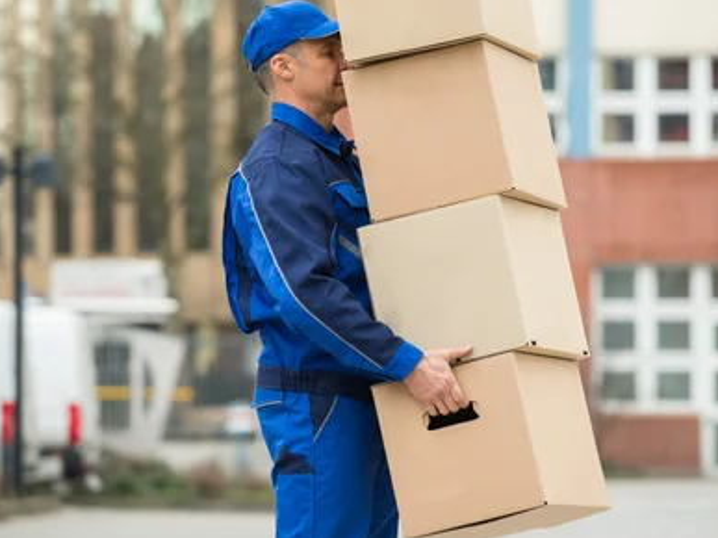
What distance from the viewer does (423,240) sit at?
25.4ft

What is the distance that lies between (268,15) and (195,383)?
139ft

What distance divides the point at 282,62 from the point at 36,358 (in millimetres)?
28549

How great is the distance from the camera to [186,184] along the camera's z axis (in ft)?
255

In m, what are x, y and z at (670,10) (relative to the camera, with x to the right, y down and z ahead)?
(4.97, -4.12, 52.27)

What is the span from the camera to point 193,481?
114ft

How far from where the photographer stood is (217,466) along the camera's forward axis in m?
35.6

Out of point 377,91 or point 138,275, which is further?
point 138,275

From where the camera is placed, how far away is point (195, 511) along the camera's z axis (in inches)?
1275

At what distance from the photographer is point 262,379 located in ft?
25.4

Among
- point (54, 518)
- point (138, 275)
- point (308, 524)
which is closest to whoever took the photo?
point (308, 524)

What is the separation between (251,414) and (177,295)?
2833 cm

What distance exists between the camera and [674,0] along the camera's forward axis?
5231cm

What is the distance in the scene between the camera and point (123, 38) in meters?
73.0

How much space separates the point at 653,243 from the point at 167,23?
2110cm

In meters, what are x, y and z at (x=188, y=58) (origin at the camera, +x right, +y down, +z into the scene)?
(-3.84, -4.74, 73.98)

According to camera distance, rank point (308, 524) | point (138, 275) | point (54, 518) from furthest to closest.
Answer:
point (138, 275) → point (54, 518) → point (308, 524)

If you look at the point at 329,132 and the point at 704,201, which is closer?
the point at 329,132

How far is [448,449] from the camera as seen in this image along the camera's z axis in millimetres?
7643

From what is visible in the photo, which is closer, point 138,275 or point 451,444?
point 451,444

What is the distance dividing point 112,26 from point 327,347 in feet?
210

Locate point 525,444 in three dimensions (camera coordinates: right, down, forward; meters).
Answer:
(0.39, 0.40, 7.58)

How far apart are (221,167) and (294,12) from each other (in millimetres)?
63756
